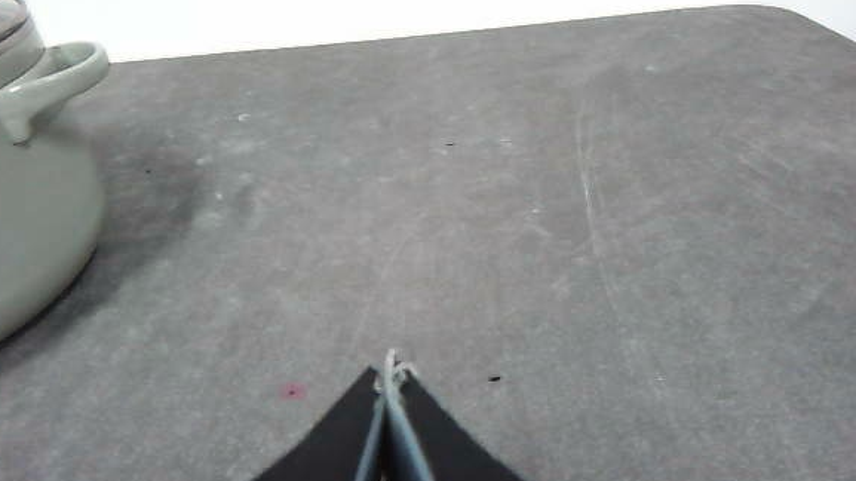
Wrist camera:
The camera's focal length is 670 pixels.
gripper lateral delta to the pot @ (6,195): Left by 17.2 centimetres
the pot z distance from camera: 30.0 centimetres
